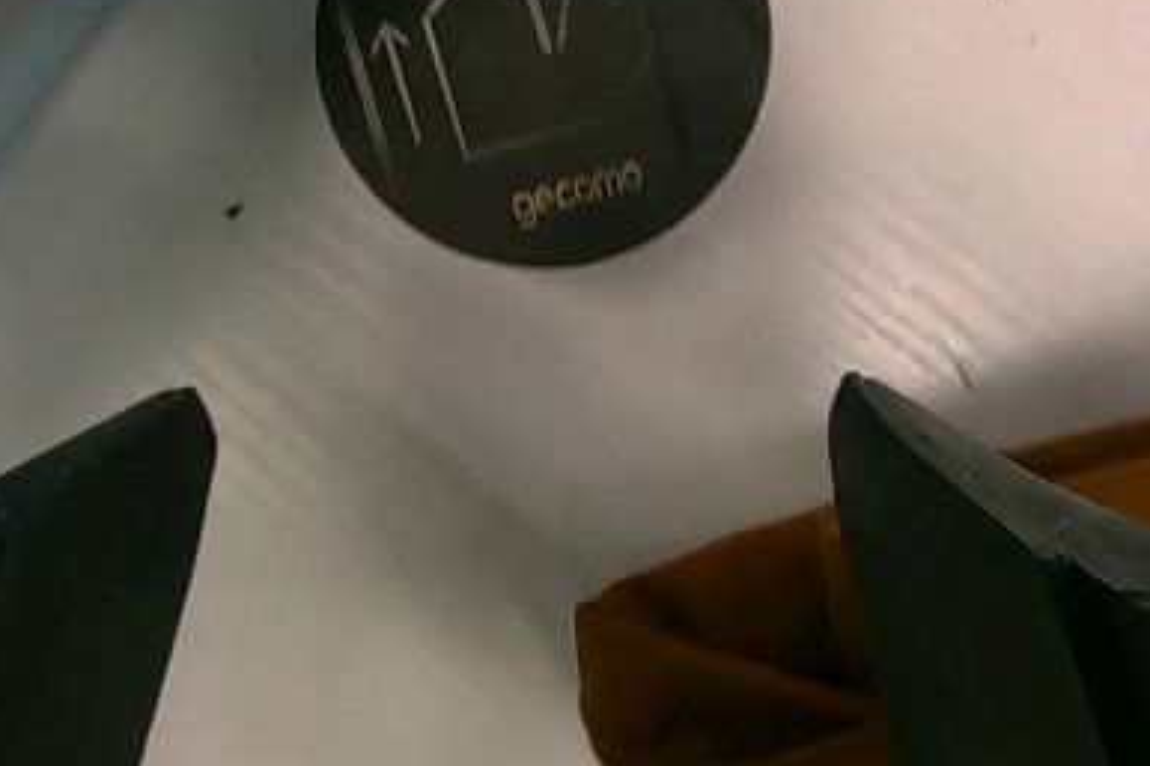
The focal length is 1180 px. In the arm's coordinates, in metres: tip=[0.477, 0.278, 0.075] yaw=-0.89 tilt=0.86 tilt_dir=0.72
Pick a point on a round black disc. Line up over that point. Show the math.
Round black disc: pixel (543, 67)
Where the gripper would land: (540, 368)
Gap right in the picture ≈ 0.002 m
Gap up in the picture ≈ 0.045 m
Picture right, in the arm's axes = (cos(yaw), sin(yaw)) = (cos(-0.89), sin(-0.89)) = (0.629, -0.777)
Picture up, in the arm's axes = (-sin(yaw), cos(yaw)) = (0.777, 0.629)
Move = gap right × picture right + gap up × picture up = 0.002 × (0.629, -0.777) + 0.045 × (0.777, 0.629) = (0.036, 0.027) m
New position = tip + move = (0.477, 0.278) + (0.036, 0.027) = (0.513, 0.305) m
Length of the move = √(0.036² + 0.027²) = 0.045 m
Already lined up (within 0.02 m)? 0.045 ≥ 0.02, so no
